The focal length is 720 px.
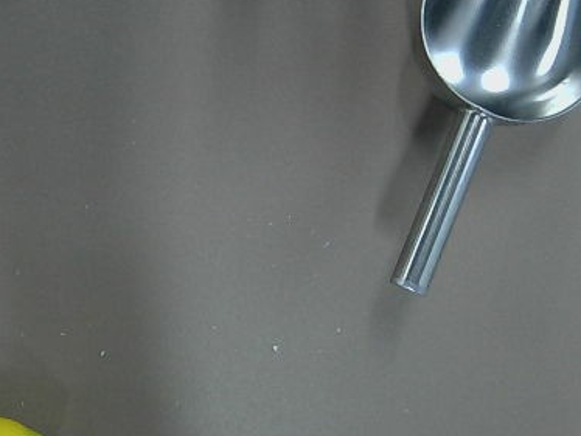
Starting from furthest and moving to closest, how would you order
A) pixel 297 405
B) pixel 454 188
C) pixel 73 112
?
pixel 297 405 → pixel 73 112 → pixel 454 188

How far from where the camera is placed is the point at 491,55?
0.377m

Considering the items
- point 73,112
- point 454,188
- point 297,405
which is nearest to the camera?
point 454,188

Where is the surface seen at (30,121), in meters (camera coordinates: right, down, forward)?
(-0.142, -0.053, 0.382)

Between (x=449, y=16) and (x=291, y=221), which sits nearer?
(x=449, y=16)

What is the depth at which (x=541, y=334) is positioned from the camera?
423 millimetres

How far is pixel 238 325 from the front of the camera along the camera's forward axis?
0.406 metres

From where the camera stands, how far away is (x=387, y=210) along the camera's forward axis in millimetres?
407

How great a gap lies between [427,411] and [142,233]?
7.58 inches

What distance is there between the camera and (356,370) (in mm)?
415

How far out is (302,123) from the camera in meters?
0.397

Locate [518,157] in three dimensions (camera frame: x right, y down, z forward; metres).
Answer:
(0.126, -0.034, 0.411)

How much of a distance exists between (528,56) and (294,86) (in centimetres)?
12.2

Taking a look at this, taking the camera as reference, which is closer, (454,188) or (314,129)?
(454,188)

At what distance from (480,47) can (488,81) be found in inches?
0.71

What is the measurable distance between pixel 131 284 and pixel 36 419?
0.094m

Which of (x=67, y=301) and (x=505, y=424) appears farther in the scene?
(x=505, y=424)

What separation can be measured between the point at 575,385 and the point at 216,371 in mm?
206

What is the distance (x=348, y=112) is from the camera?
39.9 centimetres

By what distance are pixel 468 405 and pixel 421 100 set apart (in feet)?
0.580

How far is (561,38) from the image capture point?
37.5 cm

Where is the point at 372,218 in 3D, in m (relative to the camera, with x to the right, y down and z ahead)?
(0.045, 0.000, 0.407)

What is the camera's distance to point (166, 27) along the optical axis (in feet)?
1.261
